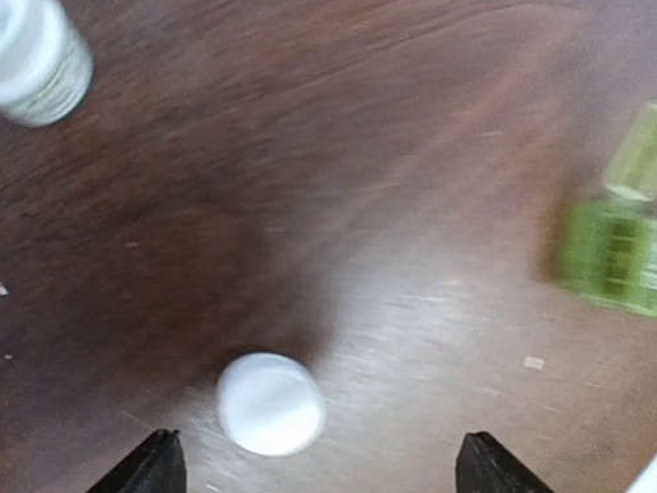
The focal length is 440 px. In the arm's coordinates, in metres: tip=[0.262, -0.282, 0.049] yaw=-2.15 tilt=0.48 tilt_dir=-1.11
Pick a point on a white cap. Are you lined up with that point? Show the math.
White cap: pixel (273, 412)
Going straight down, the gripper lands at: (296, 409)
Error right in the picture ≈ -0.007 m
Error up in the picture ≈ 0.000 m
Picture right, in the arm's axes = (cos(yaw), sin(yaw)) = (cos(-2.15), sin(-2.15)) = (-0.547, -0.837)
Picture up, in the arm's axes = (-sin(yaw), cos(yaw)) = (0.837, -0.547)
Move = error right · picture right + error up · picture up = -0.007 · (-0.547, -0.837) + 0.000 · (0.837, -0.547) = (0.004, 0.006) m
Target = tip + move = (0.262, -0.282) + (0.004, 0.006) = (0.266, -0.276) m
Length of the move = √(0.004² + 0.006²) = 0.007 m
Lined up (within 0.02 m)? 0.007 < 0.02, so yes
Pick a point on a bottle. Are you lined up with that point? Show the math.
Bottle: pixel (0, 35)
Going straight down, the gripper lands at: (296, 409)
Error right in the picture ≈ -0.068 m
Error up in the picture ≈ 0.091 m
Picture right, in the arm's axes = (cos(yaw), sin(yaw)) = (cos(-2.15), sin(-2.15)) = (-0.547, -0.837)
Picture up, in the arm's axes = (-sin(yaw), cos(yaw)) = (0.837, -0.547)
Move = error right · picture right + error up · picture up = -0.068 · (-0.547, -0.837) + 0.091 · (0.837, -0.547) = (0.113, 0.007) m
Target = tip + move = (0.262, -0.282) + (0.113, 0.007) = (0.375, -0.275) m
Length of the move = √(0.113² + 0.007²) = 0.113 m
Lined up (within 0.02 m)? 0.113 ≥ 0.02, so no
